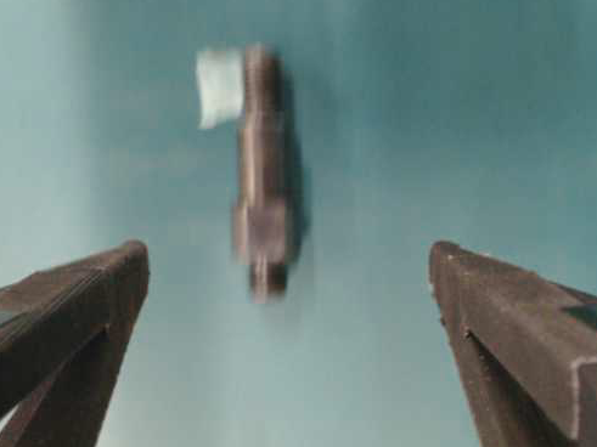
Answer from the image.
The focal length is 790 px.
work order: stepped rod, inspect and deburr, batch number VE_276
**Point (170, 154) closer than 100 mm to the lens? (Y/N)**
N

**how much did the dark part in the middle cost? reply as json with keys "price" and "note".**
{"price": null, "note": "can't tell the price from a photo"}

**Distance of point (450, 369) from the lens?**
Its depth is about 240 mm.

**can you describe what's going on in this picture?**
a dark stepped rod-like part sits on a smooth teal surface, with a small pale piece beside one end of it. two dark gripper fingers come in from the left and right edges. the view is a bit blurry and nothing is being held.

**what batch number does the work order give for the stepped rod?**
the work order gives batch number VE_276.

**Is the shaft at (262, 170) at less than 150 mm from the camera? (Y/N)**
N

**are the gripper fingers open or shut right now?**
they're open, with a wide gap between them.

